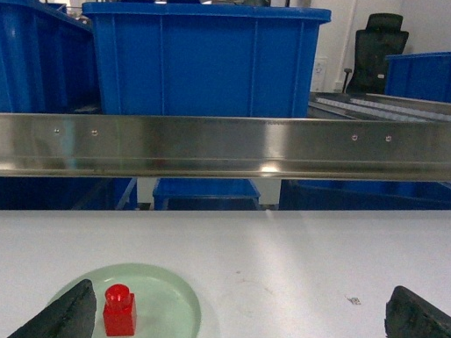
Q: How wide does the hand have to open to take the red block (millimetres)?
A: 34
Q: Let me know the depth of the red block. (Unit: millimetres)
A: 378
